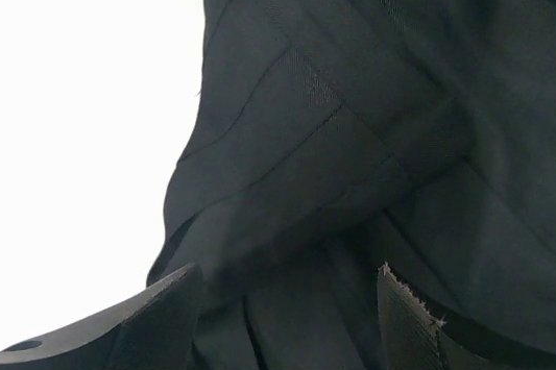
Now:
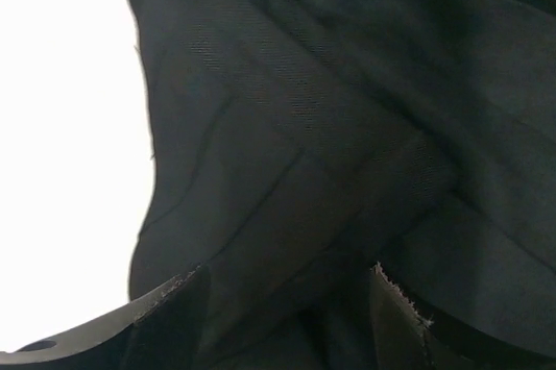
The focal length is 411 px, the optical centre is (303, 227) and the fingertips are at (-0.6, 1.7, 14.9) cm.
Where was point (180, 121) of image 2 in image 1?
[235, 62]
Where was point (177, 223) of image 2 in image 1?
[218, 155]
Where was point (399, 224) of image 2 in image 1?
[415, 182]
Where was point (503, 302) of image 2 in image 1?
[495, 263]
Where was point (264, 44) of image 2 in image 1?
[325, 5]
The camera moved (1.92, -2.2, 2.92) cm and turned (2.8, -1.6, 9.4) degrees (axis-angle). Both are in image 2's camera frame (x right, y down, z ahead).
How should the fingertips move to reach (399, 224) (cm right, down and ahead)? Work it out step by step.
Match in image 1: (415, 182)
Lens distortion: small
Without the rotation = (415, 182) rotated by (-2.8, 1.6, -9.4) degrees = (419, 183)
Disparity in y = 183 − 224 = -41 px
Pixels from centre = 183 − 227 = -44 px
Depth = (focal length × move down − pixels from centre × move ahead) / disparity = (411 × (-2.2) − (-44) × 2.92) / (-41) = (-904.2 − (-128.48)) / (-41) = -775.72 / (-41) = 18.9 cm
Right of the camera = (x − centre x) × depth / focal length = (399 − 303) × 18.9 / 411 = 4.4 cm
Down from the camera = (y − centre y) × depth / focal length = (224 − 227) × 18.9 / 411 = -0.1 cm
From the fingertips = (right, down, depth) − fingertips = (4.4, -0.1, 18.9) − (-0.6, 1.7, 14.9) = (5.0, -1.8, 4.0) cm
Would the fingertips close on that exact spot? no
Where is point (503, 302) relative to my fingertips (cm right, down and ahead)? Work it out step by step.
Match in image 1: (495, 263)
Lens distortion: small
Without the rotation = (495, 263) rotated by (-2.8, 1.6, -9.4) degrees = (515, 250)
Disparity in y = 250 − 302 = -52 px
Pixels from centre = 250 − 227 = 23 px
Depth = (focal length × move down − pixels from centre × move ahead) / disparity = (411 × (-2.2) − 23 × 2.92) / (-52) = (-904.2 − 67.16) / (-52) = -971.36 / (-52) = 18.7 cm
Right of the camera = (x − centre x) × depth / focal length = (503 − 303) × 18.7 / 411 = 9.1 cm
Down from the camera = (y − centre y) × depth / focal length = (302 − 227) × 18.7 / 411 = 3.4 cm
From the fingertips = (right, down, depth) − fingertips = (9.1, 3.4, 18.7) − (-0.6, 1.7, 14.9) = (9.7, 1.7, 3.8) cm
Would the fingertips close on that exact spot? no
